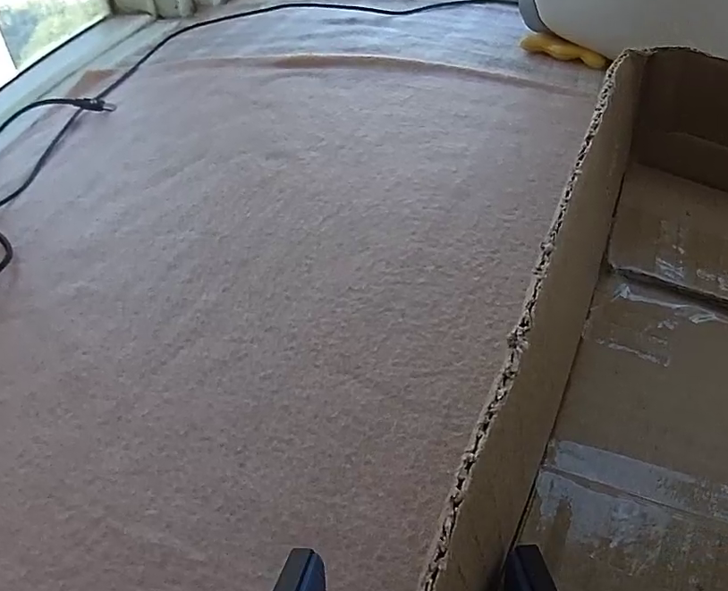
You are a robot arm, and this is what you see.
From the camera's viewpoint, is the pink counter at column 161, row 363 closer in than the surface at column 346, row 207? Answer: Yes.
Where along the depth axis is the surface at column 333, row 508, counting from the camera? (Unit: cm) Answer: 13.7
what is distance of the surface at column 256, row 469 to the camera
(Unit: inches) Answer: 5.8
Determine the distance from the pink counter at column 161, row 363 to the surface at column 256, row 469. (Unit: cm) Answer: 5.7
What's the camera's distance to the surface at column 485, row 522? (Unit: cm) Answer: 8.8
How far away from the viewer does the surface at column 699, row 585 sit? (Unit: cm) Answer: 10.3
